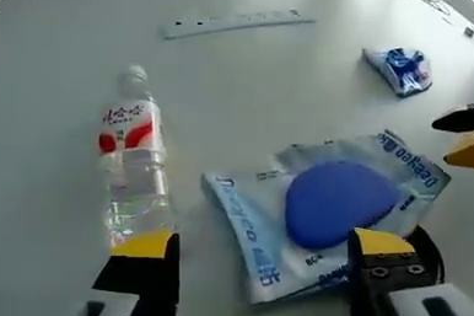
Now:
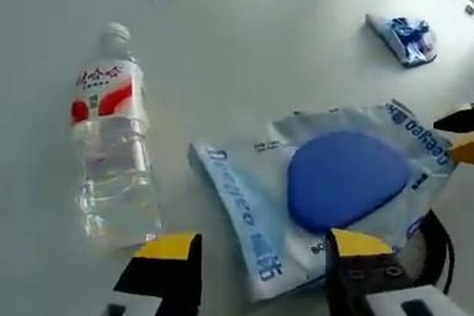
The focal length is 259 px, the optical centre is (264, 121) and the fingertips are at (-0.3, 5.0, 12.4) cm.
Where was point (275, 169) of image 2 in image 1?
[275, 194]
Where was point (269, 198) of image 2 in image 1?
[269, 218]
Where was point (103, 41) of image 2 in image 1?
[122, 81]
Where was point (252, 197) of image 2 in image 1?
[254, 217]
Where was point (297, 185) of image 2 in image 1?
[294, 207]
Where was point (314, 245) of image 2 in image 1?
[308, 257]
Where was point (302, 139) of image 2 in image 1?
[299, 169]
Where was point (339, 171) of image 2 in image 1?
[331, 195]
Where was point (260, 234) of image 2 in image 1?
[261, 249]
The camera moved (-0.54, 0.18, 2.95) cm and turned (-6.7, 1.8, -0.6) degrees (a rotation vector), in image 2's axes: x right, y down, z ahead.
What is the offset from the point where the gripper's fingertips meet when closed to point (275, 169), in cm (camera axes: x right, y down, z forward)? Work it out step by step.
In image 1: (275, 194)
Lens distortion: small
Corrected for the turn = (275, 194) rotated by (6.7, -1.8, 0.6) degrees = (266, 162)
Shift in x = 266 - 275 = -9 px, too small to triangulate
Depth by eye ~ 17.6 cm
Right of the camera = (x - centre x) * depth / focal length = (275 - 264) * 17.6 / 259 = 0.7 cm
Down from the camera = (y - centre y) * depth / focal length = (169 - 121) * 17.6 / 259 = 3.3 cm
From the fingertips = (right, down, depth) - fingertips = (0.7, 3.3, 17.6) - (-0.3, 5.0, 12.4) = (1.0, -1.7, 5.2) cm
Between the fingers? no
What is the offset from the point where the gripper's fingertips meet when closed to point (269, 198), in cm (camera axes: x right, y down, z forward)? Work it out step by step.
In image 1: (269, 218)
Lens distortion: too large to triangulate
Depth by eye ~ 15.7 cm
Right of the camera = (x - centre x) * depth / focal length = (269 - 264) * 15.7 / 259 = 0.3 cm
Down from the camera = (y - centre y) * depth / focal length = (198 - 121) * 15.7 / 259 = 4.7 cm
From the fingertips = (right, down, depth) - fingertips = (0.3, 4.7, 15.7) - (-0.3, 5.0, 12.4) = (0.6, -0.3, 3.3) cm
Between the fingers? no
